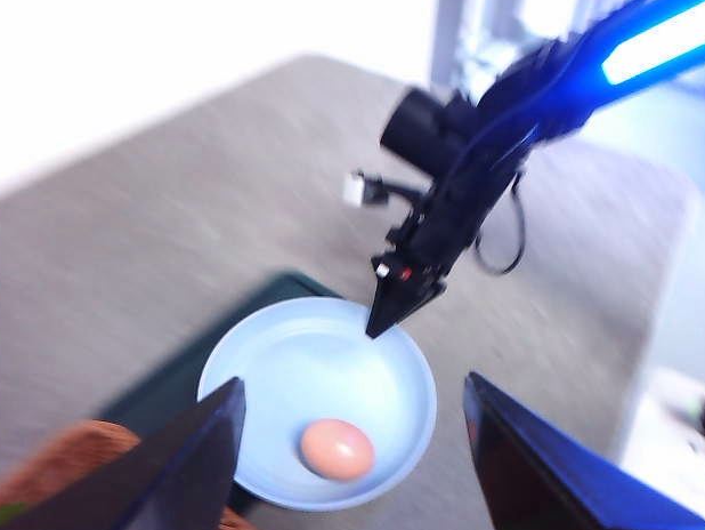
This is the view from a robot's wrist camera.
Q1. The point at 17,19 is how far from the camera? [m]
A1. 0.645 m

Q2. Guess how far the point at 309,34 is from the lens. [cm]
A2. 114.9 cm

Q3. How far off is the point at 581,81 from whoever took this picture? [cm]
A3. 33.6 cm

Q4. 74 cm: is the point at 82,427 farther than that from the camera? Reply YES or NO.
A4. NO

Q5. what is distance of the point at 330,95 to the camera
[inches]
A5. 39.0 in

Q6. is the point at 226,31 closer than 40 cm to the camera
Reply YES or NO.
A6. NO

